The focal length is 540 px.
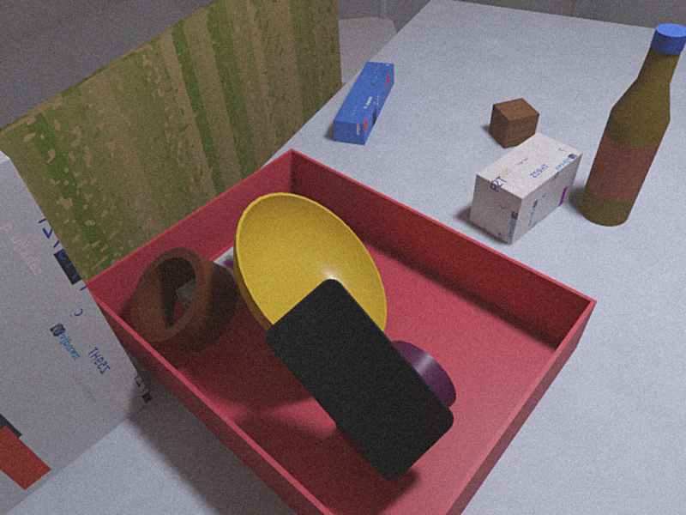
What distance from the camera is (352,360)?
1.381 ft

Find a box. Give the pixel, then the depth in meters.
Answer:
(364, 103), 0.831 meters

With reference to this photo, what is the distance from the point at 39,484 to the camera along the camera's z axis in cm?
47.6

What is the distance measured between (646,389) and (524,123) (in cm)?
40.8

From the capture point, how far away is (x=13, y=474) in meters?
0.449

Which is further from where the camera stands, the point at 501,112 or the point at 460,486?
the point at 501,112

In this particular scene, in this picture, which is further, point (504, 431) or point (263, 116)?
point (263, 116)

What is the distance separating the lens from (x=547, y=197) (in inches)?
25.78

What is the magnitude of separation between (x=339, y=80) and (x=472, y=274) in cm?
102.8

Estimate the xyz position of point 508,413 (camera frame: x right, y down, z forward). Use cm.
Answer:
(15.4, 14.4, 50.1)

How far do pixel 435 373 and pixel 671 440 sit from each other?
0.224 m

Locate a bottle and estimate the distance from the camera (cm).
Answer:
(633, 133), 57.9 cm

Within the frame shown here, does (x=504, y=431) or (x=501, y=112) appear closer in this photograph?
(x=504, y=431)

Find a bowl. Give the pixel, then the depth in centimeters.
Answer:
[300, 257], 60.0 centimeters

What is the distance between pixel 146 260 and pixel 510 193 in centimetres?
41.1

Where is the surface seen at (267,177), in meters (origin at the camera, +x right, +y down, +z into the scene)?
(-0.094, -0.100, 0.677)

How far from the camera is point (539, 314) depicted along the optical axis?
0.552 m

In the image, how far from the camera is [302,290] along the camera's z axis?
1.893 feet

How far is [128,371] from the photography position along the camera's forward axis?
1.610 ft

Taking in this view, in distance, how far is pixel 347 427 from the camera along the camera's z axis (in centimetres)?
41.6
